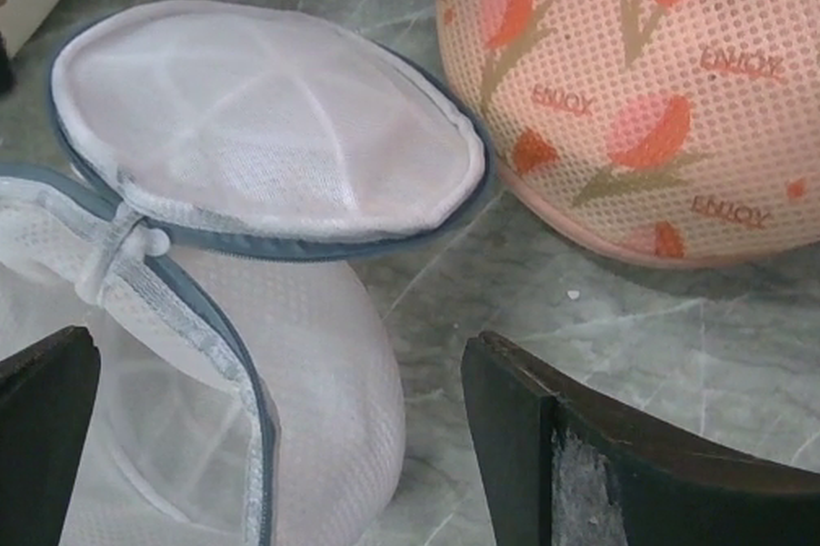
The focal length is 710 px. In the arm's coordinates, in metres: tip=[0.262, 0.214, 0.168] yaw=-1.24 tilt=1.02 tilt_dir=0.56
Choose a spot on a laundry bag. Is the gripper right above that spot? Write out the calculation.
Laundry bag: at (280, 156)
Going straight down, the gripper lands at: (395, 342)
Gap right in the picture ≈ -0.025 m
Gap up in the picture ≈ 0.057 m
Picture right, in the arm's axes = (cos(yaw), sin(yaw)) = (cos(-1.24), sin(-1.24)) = (0.325, -0.946)
Picture up, in the arm's axes = (-sin(yaw), cos(yaw)) = (0.946, 0.325)
Move = gap right × picture right + gap up × picture up = -0.025 × (0.325, -0.946) + 0.057 × (0.946, 0.325) = (0.046, 0.042) m
Target = tip + move = (0.262, 0.214) + (0.046, 0.042) = (0.308, 0.256) m
Distance to move = √(0.046² + 0.042²) = 0.062 m
Lined up (within 0.02 m)? 0.062 ≥ 0.02, so no
